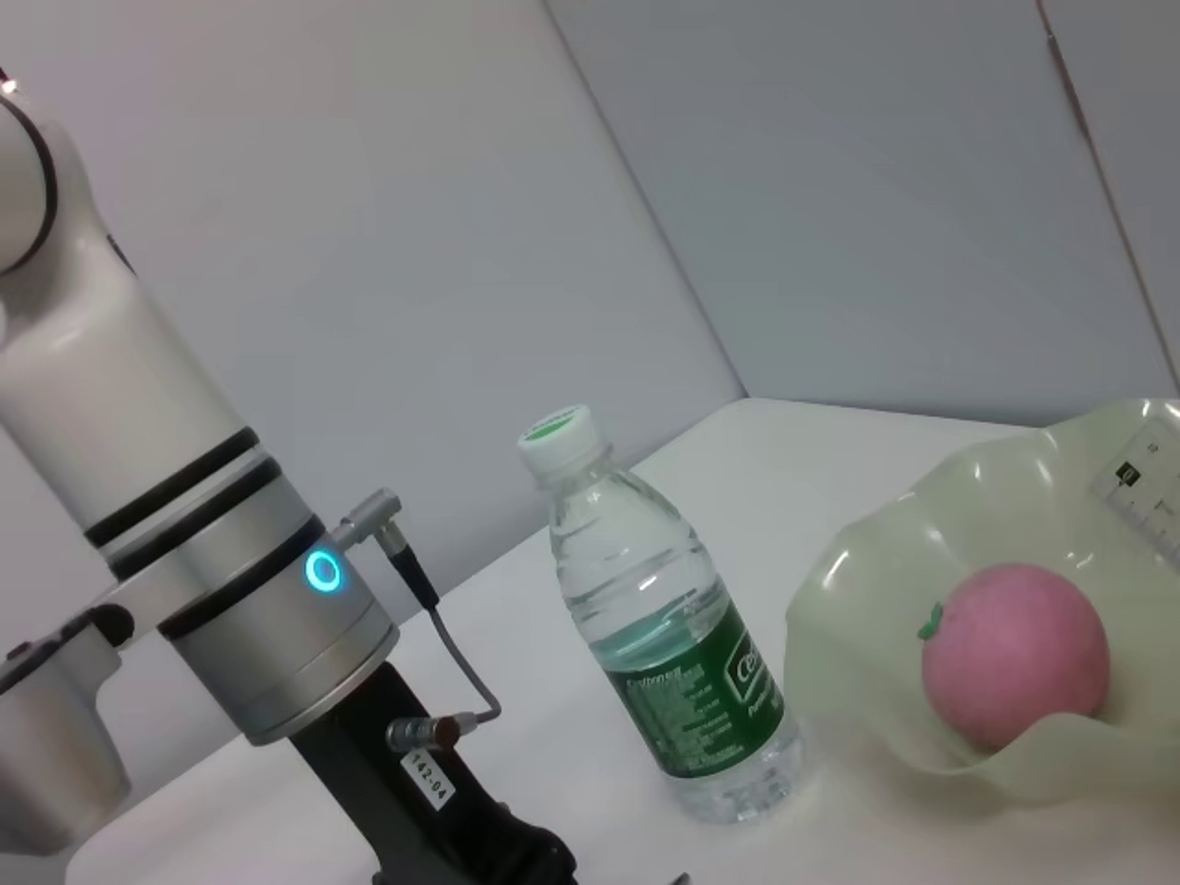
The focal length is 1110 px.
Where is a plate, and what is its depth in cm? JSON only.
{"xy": [867, 555], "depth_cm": 50.4}
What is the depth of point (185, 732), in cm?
80.6
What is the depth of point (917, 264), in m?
0.66
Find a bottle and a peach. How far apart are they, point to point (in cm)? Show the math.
Bottle: at (664, 637), depth ≈ 42.5 cm
Peach: at (1014, 649), depth ≈ 39.0 cm
Difference in the image plane ≈ 11.9 cm
Depth difference = 42.5 - 39.0 = 3.5 cm
Distance = √(difference in the image plane² + depth difference²) = √(11.9² + 3.5²) = 12.4 cm
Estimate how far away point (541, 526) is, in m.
0.90
